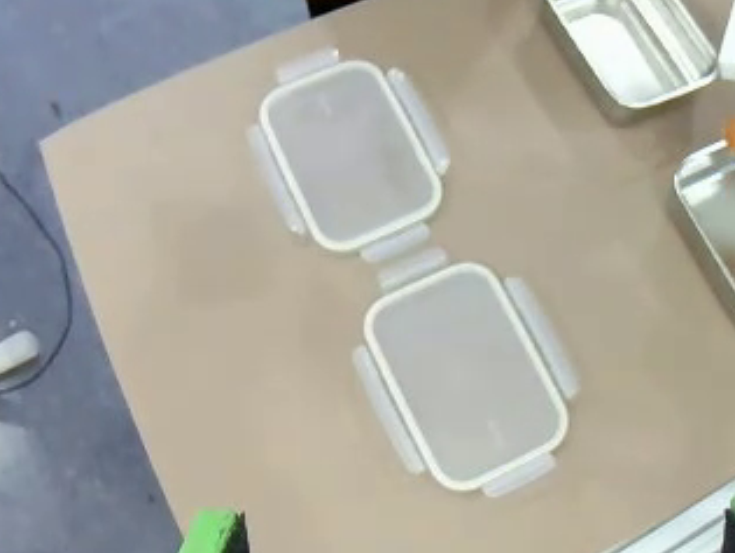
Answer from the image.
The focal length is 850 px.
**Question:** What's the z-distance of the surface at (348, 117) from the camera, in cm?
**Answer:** 81.7 centimetres

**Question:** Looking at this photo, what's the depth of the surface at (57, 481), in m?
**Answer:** 1.614 metres

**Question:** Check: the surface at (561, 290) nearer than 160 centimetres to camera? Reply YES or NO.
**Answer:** YES

